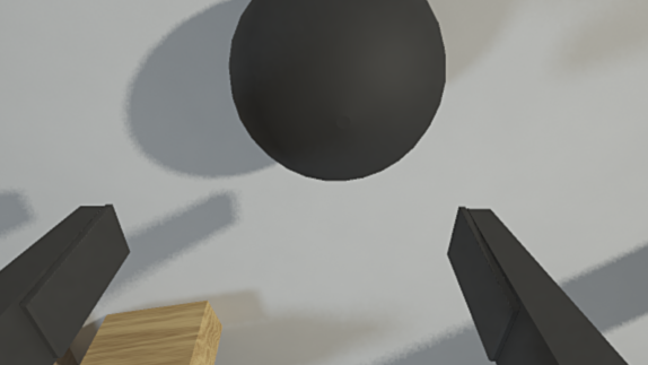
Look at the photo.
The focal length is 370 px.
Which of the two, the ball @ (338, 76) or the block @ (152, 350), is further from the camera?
The block
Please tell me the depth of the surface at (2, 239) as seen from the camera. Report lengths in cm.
Around 20 cm
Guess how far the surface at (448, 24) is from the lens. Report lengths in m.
Around 0.14 m
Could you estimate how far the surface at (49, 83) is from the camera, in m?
Around 0.15 m
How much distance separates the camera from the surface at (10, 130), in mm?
Around 163 mm
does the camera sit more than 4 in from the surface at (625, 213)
Yes
